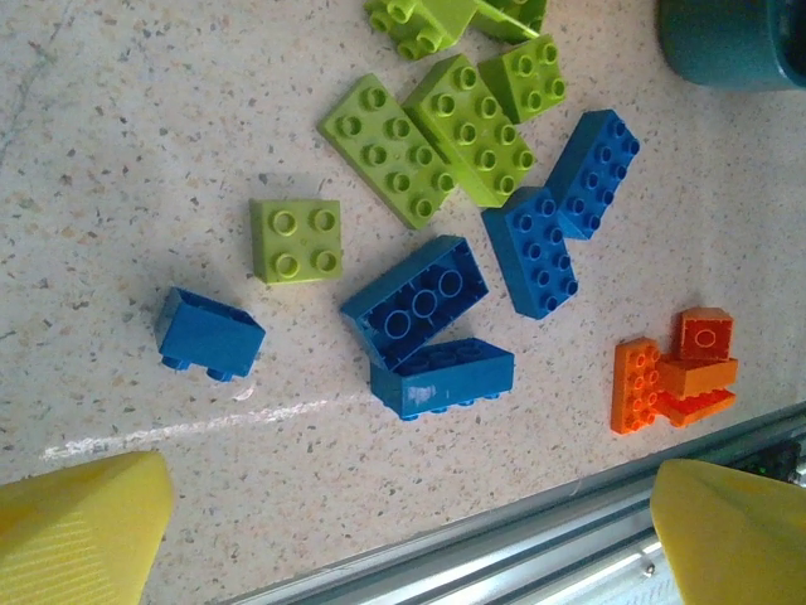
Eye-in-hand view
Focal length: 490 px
[request] In this photo, which edge of the lime brick @ x=295, y=232 faces toward the small blue brick @ x=460, y=372: left or right?
[reply] right
[request] To start with the rightmost of the two items in the image, which should the arm pick up, the lime brick @ x=295, y=232 or the small blue brick @ x=460, y=372?
[reply] the small blue brick
